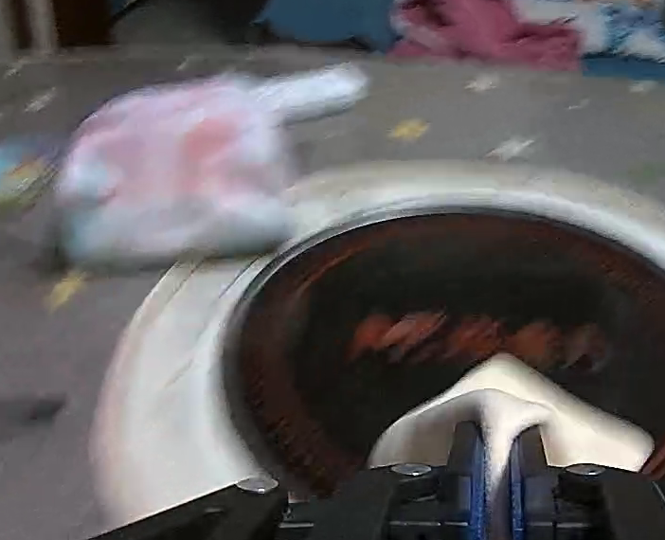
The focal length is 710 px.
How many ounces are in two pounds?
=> There are 32 ounces in two pounds.
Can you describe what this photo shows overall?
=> A dark gripper is over a grey surface printed with stars, where a large round object with a pale rim and a dark, reddish-marked centre sits. A blurry pink and white bundle lies to the left, and pink and blue fabrics are visible in the background.
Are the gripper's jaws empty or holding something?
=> Holding something cream-coloured
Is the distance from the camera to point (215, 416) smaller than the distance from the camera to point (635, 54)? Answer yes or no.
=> yes
